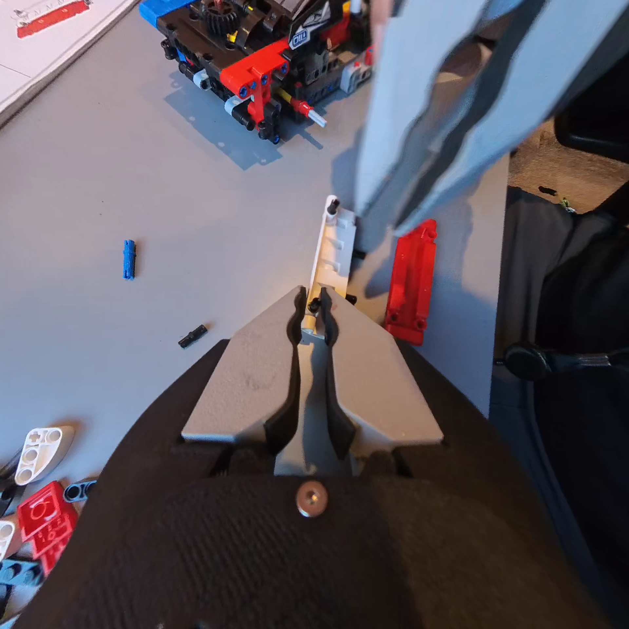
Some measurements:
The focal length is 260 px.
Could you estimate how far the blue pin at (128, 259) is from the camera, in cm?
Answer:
About 15.6 cm.
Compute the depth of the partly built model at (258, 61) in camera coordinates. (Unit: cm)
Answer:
About 15.3 cm.
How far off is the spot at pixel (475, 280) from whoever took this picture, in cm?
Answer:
About 17.9 cm.
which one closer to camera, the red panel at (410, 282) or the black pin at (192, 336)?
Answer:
The black pin.
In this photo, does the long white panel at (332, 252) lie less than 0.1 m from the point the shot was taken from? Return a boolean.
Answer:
False
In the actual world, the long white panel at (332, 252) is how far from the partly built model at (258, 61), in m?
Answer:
About 0.116 m.
